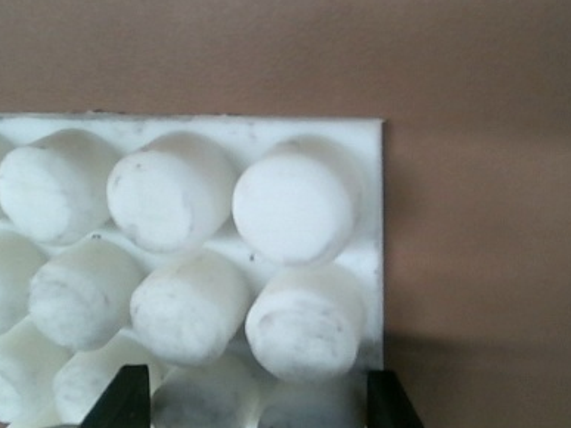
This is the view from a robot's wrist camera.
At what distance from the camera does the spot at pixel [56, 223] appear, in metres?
0.139 m

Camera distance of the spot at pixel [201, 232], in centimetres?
13.2 cm

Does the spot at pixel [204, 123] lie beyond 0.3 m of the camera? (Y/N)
N

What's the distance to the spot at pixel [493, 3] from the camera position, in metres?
0.115 m

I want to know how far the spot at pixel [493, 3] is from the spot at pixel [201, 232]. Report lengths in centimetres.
8.0 cm

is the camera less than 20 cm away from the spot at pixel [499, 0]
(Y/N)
Y

